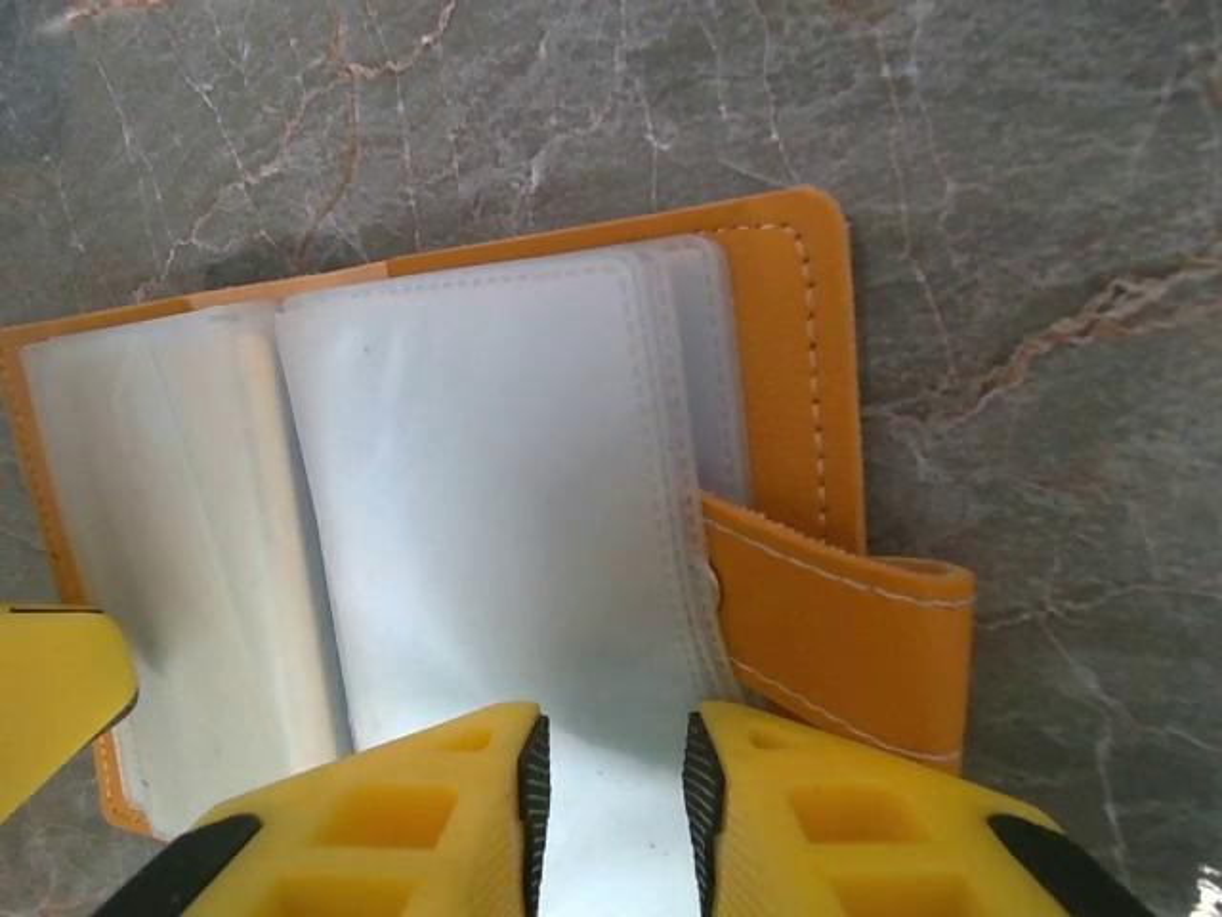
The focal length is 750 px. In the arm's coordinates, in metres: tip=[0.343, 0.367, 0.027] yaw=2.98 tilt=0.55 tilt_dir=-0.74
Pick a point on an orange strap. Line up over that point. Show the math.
Orange strap: at (841, 633)
Where the gripper would land: (621, 733)
Error right in the picture ≈ 0.026 m
Error up in the picture ≈ 0.019 m
Picture right, in the arm's axes = (cos(yaw), sin(yaw)) = (cos(2.98), sin(2.98)) = (-0.987, 0.161)
Picture up, in the arm's axes = (-sin(yaw), cos(yaw)) = (-0.161, -0.987)
Move = error right · picture right + error up · picture up = 0.026 · (-0.987, 0.161) + 0.019 · (-0.161, -0.987) = (-0.029, -0.015) m
New position = tip + move = (0.343, 0.367) + (-0.029, -0.015) = (0.314, 0.352) m
Length of the move = √((-0.029)² + (-0.015)²) = 0.033 m
Lined up already (within 0.02 m)? 0.033 ≥ 0.02, so no
